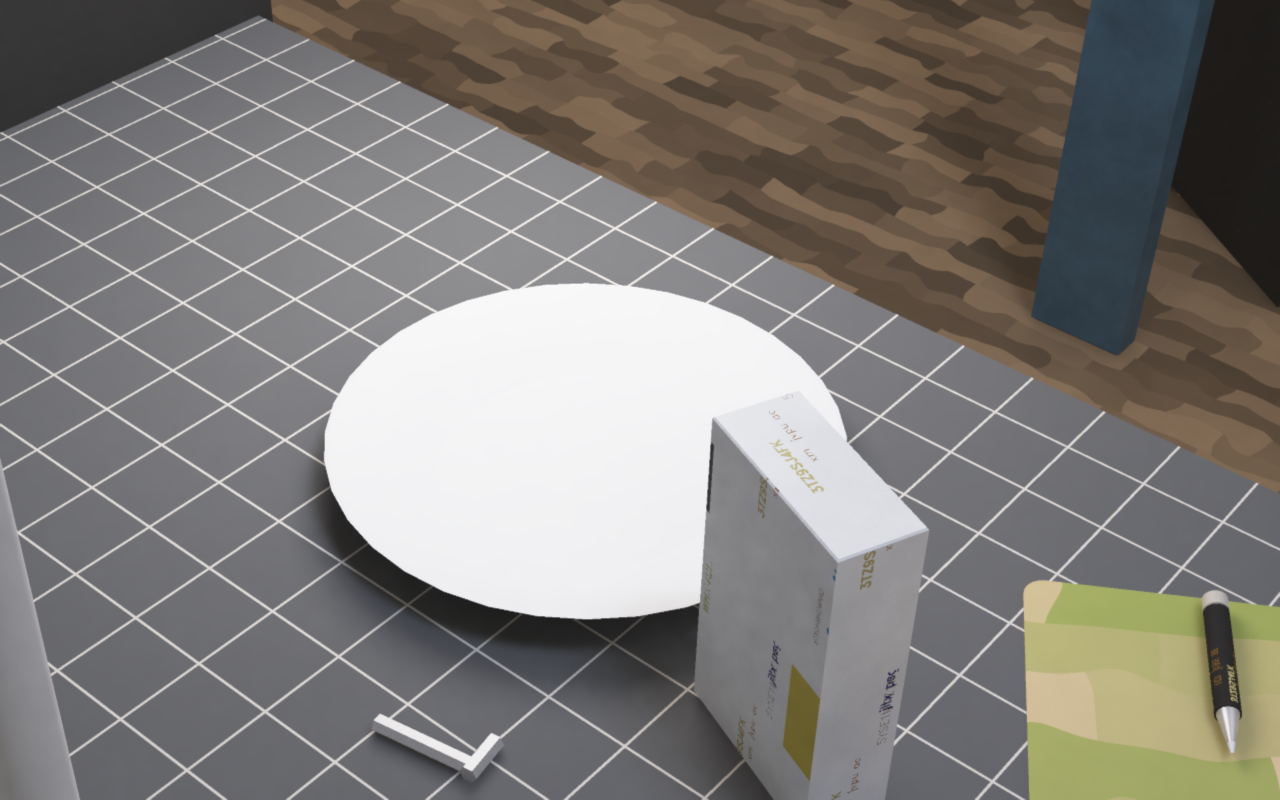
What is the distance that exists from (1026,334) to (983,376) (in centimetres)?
122.3

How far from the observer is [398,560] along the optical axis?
84.7cm

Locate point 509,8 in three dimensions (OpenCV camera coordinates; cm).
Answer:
(-18.9, -56.6, 278.5)

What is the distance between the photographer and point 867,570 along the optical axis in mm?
681

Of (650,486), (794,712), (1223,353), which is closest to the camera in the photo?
(794,712)

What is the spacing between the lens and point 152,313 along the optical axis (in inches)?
40.42

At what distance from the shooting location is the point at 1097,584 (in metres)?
0.884

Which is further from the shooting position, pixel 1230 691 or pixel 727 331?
pixel 727 331

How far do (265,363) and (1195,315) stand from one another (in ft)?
4.919

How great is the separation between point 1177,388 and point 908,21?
87.7 cm

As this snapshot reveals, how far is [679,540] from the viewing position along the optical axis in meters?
0.893

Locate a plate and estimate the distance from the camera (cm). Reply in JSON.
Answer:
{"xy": [552, 444], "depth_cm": 94.5}

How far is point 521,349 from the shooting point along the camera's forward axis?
3.260 ft

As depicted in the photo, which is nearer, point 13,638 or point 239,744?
point 13,638

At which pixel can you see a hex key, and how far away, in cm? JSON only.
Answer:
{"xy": [439, 749], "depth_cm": 78.6}

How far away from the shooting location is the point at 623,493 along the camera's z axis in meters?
0.918

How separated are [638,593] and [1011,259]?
1.555m

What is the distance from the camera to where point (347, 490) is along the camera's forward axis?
886 millimetres

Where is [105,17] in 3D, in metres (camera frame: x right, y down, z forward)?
(-0.331, -0.237, 1.192)
